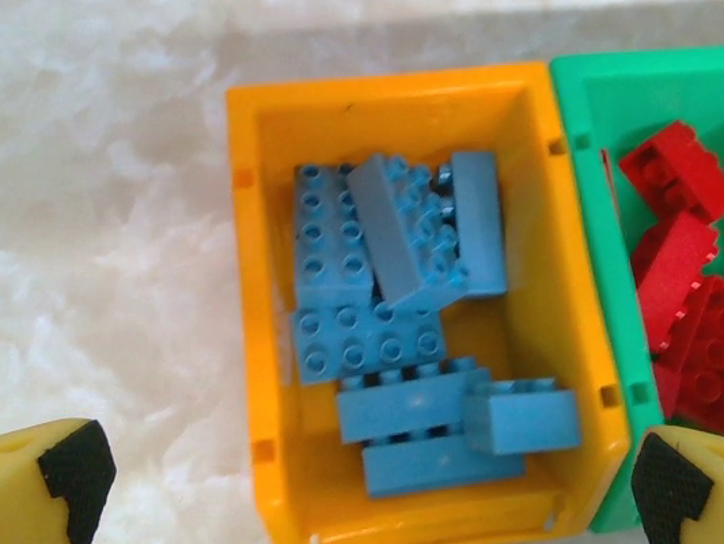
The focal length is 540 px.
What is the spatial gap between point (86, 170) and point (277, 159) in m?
0.105

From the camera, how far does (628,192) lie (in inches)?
10.59

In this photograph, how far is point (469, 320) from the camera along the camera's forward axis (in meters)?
0.252

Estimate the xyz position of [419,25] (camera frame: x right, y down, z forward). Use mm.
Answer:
(31, -133, 282)

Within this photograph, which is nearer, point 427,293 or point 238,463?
point 427,293

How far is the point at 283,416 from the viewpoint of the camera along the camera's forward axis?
0.589 ft

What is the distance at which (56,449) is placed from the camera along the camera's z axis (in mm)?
81

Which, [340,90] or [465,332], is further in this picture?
[465,332]

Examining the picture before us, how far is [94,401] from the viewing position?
0.241 meters

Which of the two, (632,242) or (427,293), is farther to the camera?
(632,242)

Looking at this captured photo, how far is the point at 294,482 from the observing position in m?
0.188

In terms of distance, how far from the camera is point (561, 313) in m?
0.189

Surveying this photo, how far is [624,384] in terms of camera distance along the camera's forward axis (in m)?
0.176

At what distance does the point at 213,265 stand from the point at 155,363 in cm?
5.2

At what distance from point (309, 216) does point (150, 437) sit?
12.1 cm

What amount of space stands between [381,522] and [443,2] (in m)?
0.257

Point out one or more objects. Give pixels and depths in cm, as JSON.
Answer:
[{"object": "green bin", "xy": [592, 196], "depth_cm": 18.7}]

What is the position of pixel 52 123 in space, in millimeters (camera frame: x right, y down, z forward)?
(-153, -74, 261)
